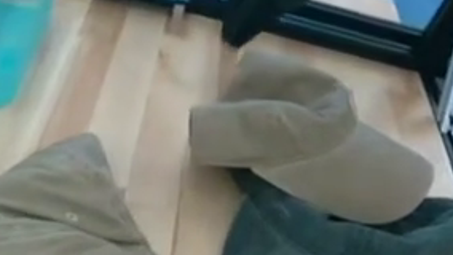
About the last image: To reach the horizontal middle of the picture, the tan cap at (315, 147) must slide left.
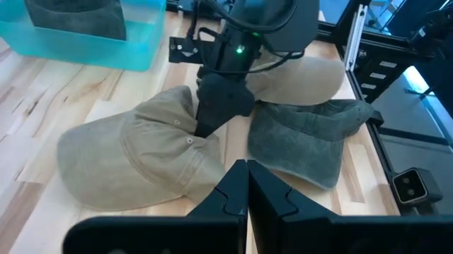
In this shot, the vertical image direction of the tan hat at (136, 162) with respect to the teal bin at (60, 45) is down.
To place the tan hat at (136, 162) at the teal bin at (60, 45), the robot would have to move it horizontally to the left in the image.
